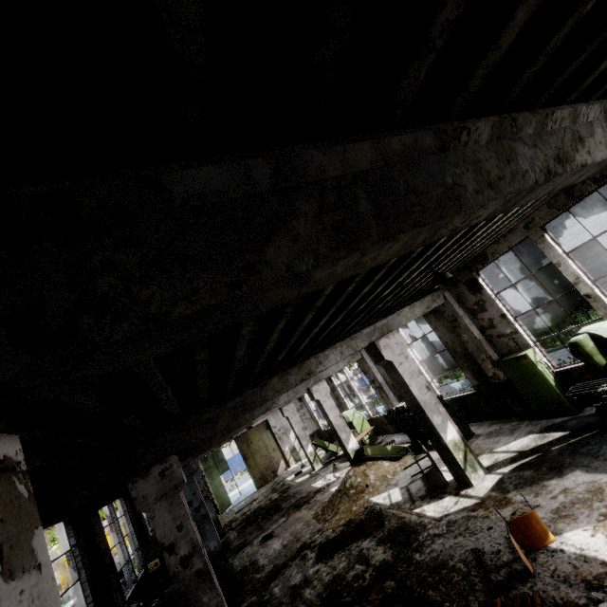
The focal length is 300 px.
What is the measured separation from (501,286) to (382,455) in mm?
13106

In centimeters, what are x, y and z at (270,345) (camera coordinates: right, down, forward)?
(-50, 65, 464)

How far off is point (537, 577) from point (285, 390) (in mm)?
4858

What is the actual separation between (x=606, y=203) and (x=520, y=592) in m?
15.9

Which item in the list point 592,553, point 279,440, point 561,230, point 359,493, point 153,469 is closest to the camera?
point 592,553

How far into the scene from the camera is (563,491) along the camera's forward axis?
5301 millimetres

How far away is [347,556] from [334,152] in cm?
899

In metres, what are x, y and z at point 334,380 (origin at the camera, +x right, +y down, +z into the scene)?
(1.91, 4.80, 18.83)

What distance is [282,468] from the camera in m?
22.7

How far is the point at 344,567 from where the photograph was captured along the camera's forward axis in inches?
270

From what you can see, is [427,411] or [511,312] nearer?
[427,411]

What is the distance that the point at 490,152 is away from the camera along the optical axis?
171cm

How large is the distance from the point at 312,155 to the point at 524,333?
9.27 m

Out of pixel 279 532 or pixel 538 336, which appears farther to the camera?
pixel 538 336

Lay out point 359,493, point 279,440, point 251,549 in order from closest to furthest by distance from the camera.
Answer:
point 359,493 < point 251,549 < point 279,440

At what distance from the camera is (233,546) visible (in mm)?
12688

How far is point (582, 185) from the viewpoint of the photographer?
6059mm

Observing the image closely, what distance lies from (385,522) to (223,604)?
440 centimetres

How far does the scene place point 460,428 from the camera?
9602mm

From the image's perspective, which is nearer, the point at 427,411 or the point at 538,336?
the point at 427,411

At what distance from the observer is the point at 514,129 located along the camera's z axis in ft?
5.92

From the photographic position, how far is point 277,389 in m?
6.82

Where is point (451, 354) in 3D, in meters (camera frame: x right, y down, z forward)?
(5.05, 1.73, 10.32)
